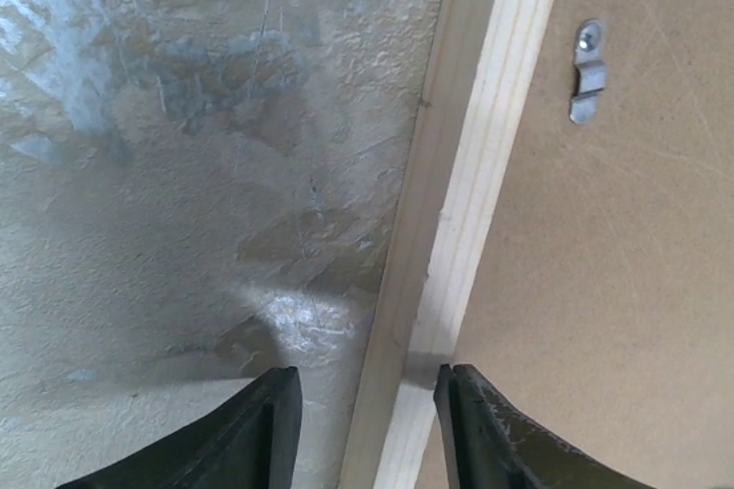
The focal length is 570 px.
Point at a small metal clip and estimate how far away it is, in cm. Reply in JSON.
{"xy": [588, 44], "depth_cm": 14.6}
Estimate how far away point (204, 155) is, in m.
0.12
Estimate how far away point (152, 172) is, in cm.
11.7
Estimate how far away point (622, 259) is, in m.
0.19
